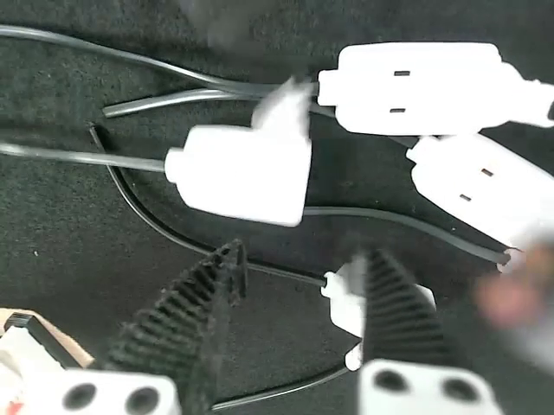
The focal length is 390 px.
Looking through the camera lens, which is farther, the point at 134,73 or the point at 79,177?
the point at 79,177

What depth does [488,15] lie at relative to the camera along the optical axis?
0.14m

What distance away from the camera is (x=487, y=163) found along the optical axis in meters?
0.16

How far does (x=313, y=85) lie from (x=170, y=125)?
0.214 feet

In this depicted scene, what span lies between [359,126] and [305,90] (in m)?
0.03

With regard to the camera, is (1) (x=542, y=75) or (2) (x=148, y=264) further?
(2) (x=148, y=264)

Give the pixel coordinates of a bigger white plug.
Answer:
(243, 173)

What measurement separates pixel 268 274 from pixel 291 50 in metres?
0.11

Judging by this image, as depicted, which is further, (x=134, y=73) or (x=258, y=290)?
(x=258, y=290)

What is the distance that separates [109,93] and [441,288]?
188mm

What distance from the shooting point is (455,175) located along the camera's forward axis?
0.16m

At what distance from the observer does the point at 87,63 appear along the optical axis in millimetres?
164

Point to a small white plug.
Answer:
(345, 303)

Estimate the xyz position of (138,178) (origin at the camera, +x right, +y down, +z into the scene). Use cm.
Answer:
(-6.4, -1.2, 19.0)

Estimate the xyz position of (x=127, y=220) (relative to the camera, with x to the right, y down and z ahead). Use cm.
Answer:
(-7.4, 0.9, 20.2)

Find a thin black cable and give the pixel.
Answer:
(286, 272)

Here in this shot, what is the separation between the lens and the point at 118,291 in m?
0.23

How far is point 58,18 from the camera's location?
0.513ft

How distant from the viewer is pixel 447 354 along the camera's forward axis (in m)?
0.09

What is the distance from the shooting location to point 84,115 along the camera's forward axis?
0.17 metres
